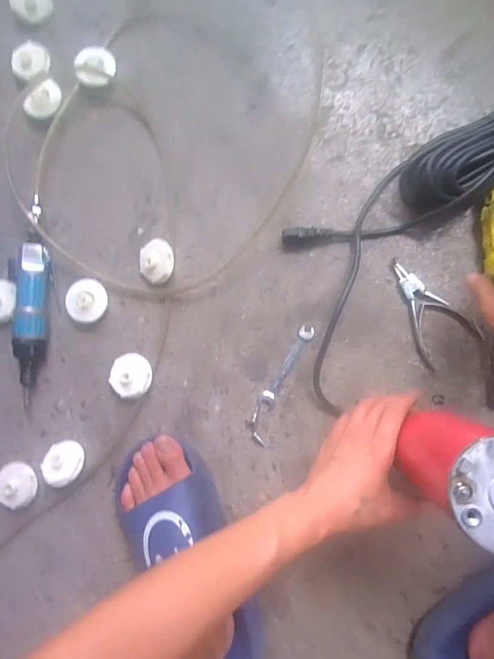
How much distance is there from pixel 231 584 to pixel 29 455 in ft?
1.197

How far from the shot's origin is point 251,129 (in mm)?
563

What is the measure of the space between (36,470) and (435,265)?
1.884ft

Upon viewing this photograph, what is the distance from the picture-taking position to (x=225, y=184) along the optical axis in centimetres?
55.7

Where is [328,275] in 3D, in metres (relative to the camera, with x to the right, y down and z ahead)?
(0.105, -0.070, 0.534)

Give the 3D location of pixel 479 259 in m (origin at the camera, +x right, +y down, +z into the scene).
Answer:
(0.288, -0.086, 0.510)

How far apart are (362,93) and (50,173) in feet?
1.461

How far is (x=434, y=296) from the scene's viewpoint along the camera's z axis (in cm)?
50.8

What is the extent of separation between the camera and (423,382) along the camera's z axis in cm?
50.5

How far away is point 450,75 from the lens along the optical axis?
54.3cm

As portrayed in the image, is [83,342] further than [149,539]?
Yes

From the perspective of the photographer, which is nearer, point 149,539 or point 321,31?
point 149,539

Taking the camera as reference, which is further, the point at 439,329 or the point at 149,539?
the point at 439,329

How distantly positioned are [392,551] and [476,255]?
1.220ft

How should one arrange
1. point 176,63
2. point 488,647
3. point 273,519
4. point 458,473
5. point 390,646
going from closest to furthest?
point 458,473, point 273,519, point 488,647, point 390,646, point 176,63

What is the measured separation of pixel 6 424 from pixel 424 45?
30.06 inches

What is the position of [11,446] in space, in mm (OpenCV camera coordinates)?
(-321, 159, 561)

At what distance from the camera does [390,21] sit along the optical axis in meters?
0.559

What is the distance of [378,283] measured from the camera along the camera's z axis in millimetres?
523

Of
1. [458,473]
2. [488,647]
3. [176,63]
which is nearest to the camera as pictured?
[458,473]

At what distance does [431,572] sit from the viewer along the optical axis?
482 millimetres

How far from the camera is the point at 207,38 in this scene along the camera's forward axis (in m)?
0.587

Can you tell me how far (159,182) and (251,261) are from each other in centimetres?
17.2
